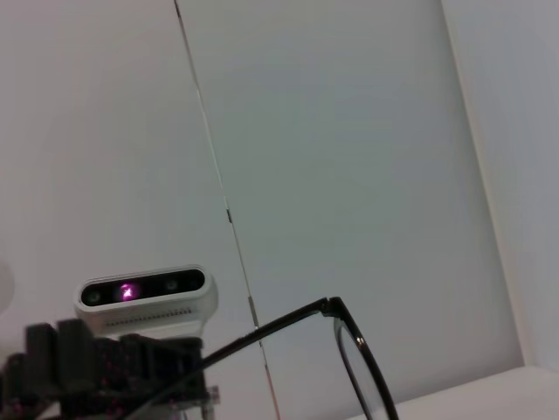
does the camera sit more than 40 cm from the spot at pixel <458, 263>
yep
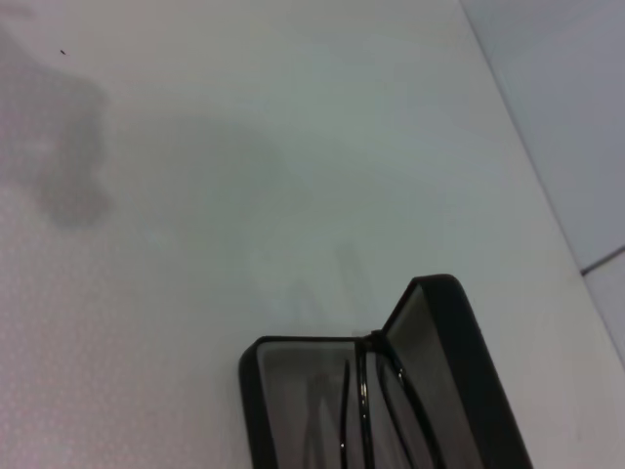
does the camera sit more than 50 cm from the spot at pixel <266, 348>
nope
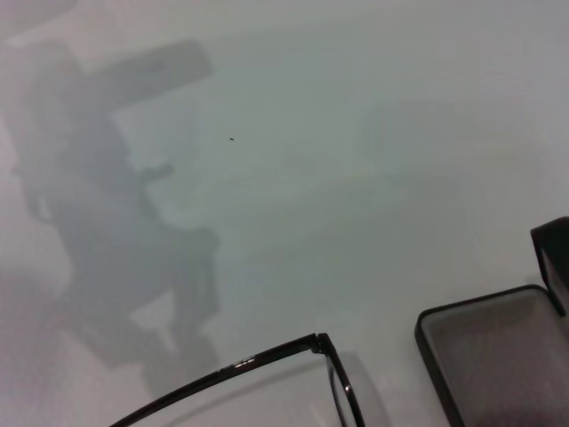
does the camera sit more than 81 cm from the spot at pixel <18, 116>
nope
